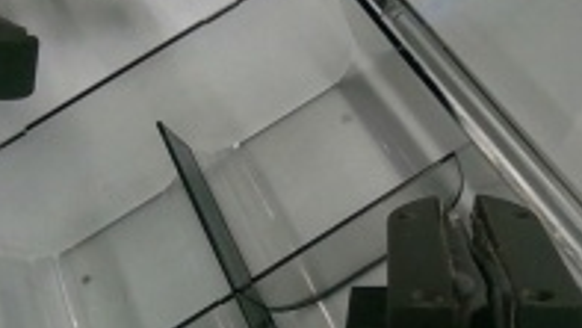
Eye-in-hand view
Checking: how far is pixel (205, 187) from my camera right now? No need to be exact.
Answer:
183 mm
Depth ordering question: pixel (36, 57) in front of pixel (291, 305) relative to the camera? Write 1 for yes and 0 for no.
Answer:
0
what is distance of pixel (131, 87) to the camera
No need to be exact.
Answer:
170 mm
Checking: how far is pixel (7, 146) from my camera right now? No need to be exact.
Answer:
167 mm
Estimate depth: pixel (7, 161). No need to be exact.
Answer:
170 mm
